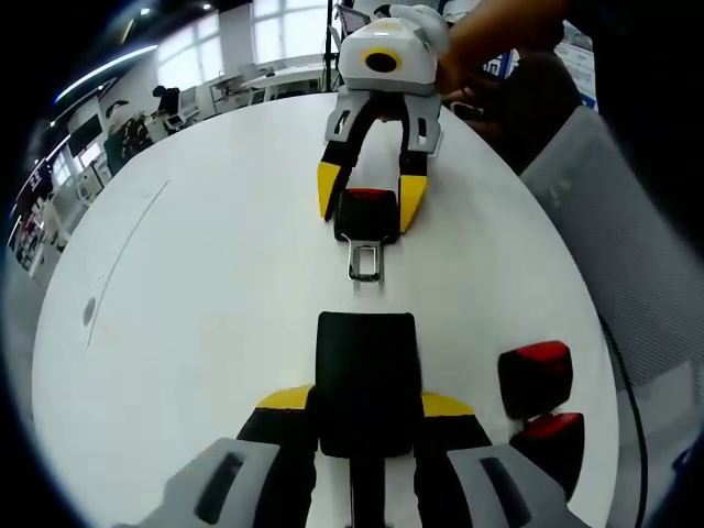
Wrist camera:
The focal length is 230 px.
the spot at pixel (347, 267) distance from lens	0.174 meters
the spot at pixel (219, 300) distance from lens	0.157 meters
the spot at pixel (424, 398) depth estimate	0.094 meters
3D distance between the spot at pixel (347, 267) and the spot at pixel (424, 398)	0.110 meters
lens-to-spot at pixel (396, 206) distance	0.178 meters
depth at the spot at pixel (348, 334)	0.113 meters
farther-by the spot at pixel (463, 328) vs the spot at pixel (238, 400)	0.030 meters
